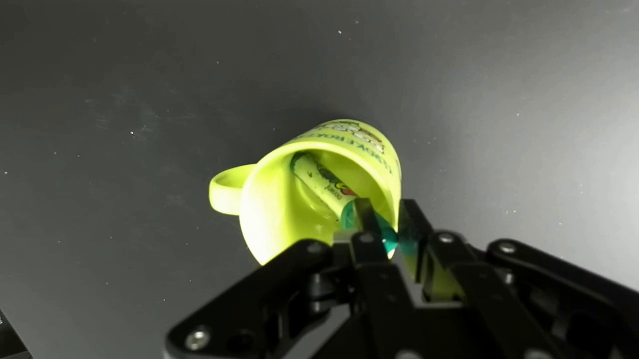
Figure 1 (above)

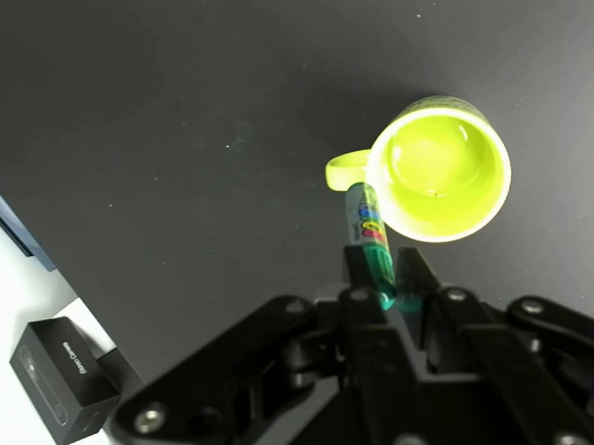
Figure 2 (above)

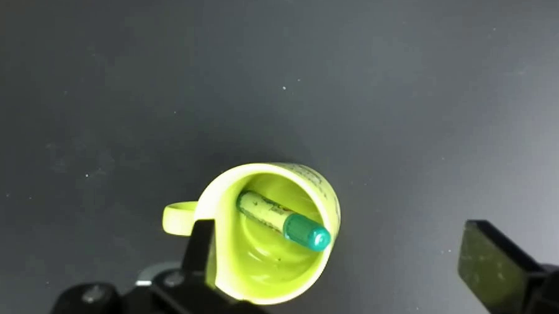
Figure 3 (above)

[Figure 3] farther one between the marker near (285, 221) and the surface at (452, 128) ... the surface at (452, 128)
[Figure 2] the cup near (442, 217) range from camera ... 324 mm
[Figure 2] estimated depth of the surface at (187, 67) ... 410 mm
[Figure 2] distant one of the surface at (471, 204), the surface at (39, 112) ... the surface at (39, 112)
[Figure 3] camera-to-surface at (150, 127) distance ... 392 mm
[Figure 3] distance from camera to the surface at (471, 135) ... 339 mm
